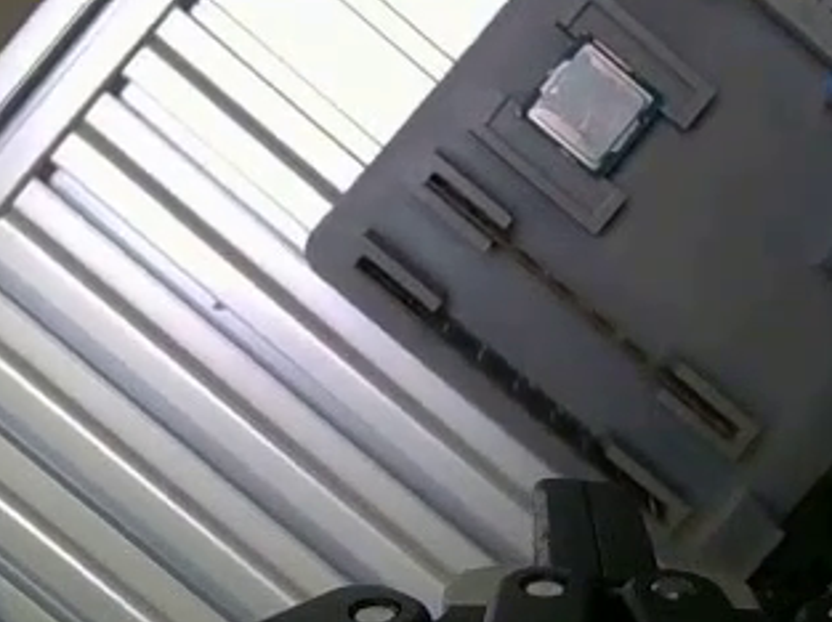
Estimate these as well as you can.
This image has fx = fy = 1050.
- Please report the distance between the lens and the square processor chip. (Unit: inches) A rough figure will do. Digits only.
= 14
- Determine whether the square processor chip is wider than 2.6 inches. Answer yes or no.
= No.
